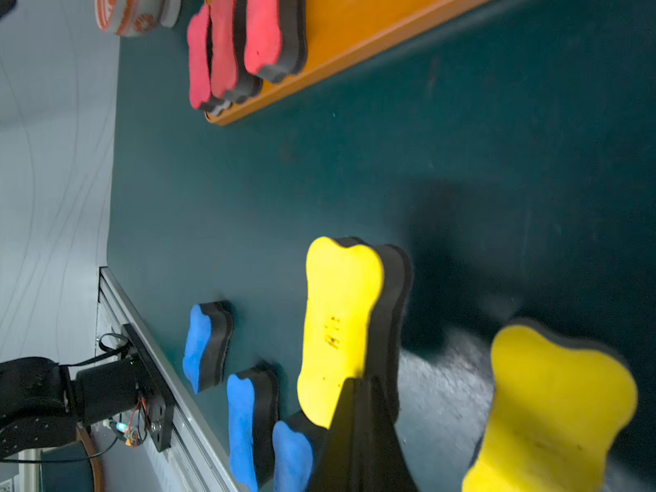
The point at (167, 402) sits 32.7 centimeters from the camera.
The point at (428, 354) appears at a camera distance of 12.9 centimeters.
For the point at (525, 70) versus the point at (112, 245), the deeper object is the point at (112, 245).
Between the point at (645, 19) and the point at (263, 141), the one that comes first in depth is the point at (645, 19).
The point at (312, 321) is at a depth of 11.0 centimeters.
